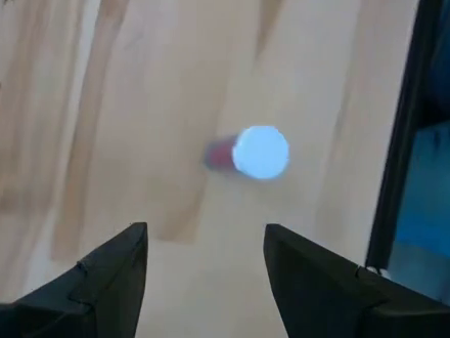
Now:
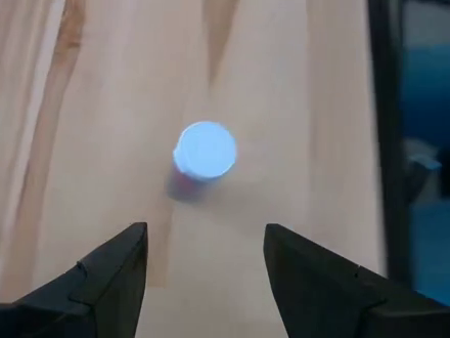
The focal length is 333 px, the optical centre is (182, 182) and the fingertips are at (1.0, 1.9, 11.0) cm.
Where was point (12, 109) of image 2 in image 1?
[59, 62]
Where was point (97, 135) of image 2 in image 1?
[143, 100]
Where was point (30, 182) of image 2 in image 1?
[78, 143]
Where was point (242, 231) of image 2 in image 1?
[263, 212]
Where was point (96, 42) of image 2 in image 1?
out of view
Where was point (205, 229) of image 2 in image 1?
[232, 200]
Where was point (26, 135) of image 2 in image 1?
[73, 93]
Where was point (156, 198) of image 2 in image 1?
[193, 167]
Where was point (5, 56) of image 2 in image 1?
out of view
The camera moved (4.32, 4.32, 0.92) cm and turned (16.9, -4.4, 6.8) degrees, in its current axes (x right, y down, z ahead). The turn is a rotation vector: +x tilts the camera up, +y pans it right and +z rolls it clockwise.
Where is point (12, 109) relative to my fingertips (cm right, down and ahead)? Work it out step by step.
In image 1: (59, 62)
Lens distortion: small
With the camera's turn undone = (59, 62) rotated by (-16.9, 4.4, -6.8) degrees = (86, 179)
Disparity in x = 86 - 12 = 74 px
Pixels from centre = 86 - 182 = -96 px
Depth = (focal length * move right - pixels from centre * move ahead) / disparity = (333 * 4.32 - (-96) * 0.92) / 74 = (1438.56 - (-88.32)) / 74 = 1526.88 / 74 = 20.6 cm
Right of the camera = (x - centre x) * depth / focal length = (12 - 182) * 20.6 / 333 = -10.5 cm
Down from the camera = (y - centre y) * depth / focal length = (109 - 182) * 20.6 / 333 = -4.5 cm
Offset = (right, down, depth) - fingertips = (-10.5, -4.5, 20.6) - (1.0, 1.9, 11.0) = (-11.5, -6.4, 9.6) cm
Between the fingers? no
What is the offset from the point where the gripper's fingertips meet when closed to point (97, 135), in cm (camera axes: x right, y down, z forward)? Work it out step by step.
In image 1: (143, 100)
Lens distortion: small
With the camera's turn undone = (143, 100) rotated by (-16.9, 4.4, -6.8) degrees = (166, 203)
Disparity in x = 166 - 97 = 69 px
Pixels from centre = 166 - 182 = -16 px
Depth = (focal length * move right - pixels from centre * move ahead) / disparity = (333 * 4.32 - (-16) * 0.92) / 69 = (1438.56 - (-14.72)) / 69 = 1453.28 / 69 = 21.1 cm
Right of the camera = (x - centre x) * depth / focal length = (97 - 182) * 21.1 / 333 = -5.4 cm
Down from the camera = (y - centre y) * depth / focal length = (135 - 182) * 21.1 / 333 = -3.0 cm
Offset = (right, down, depth) - fingertips = (-5.4, -3.0, 21.1) - (1.0, 1.9, 11.0) = (-6.4, -4.9, 10.1) cm
Between the fingers? no
